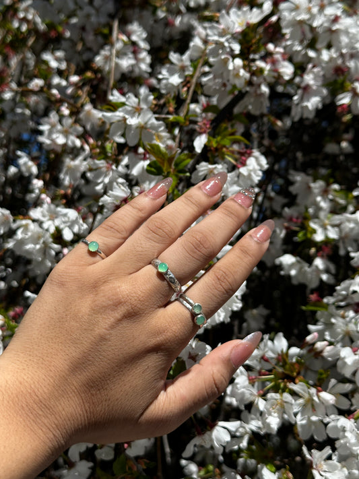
Estimate the actual length of the green gemstone ring at (x=193, y=309). (in mm) Say it as you would aloud.
Answer: nineteen millimetres
From end to end, how long is the silver ring at (x=166, y=273) (mm)? Say it as you would aloud.
Answer: twenty-one millimetres
Compute the depth of the silver ring at (x=166, y=273) in camera coordinates. (in mm) Say it as you would aloud.
Answer: three hundred ten millimetres
What's the as-the-crow-flies distance from the silver ring at (x=166, y=273) to the green gemstone ring at (x=193, y=309) (mm)? Say it as you would aloud.
Answer: twenty-two millimetres
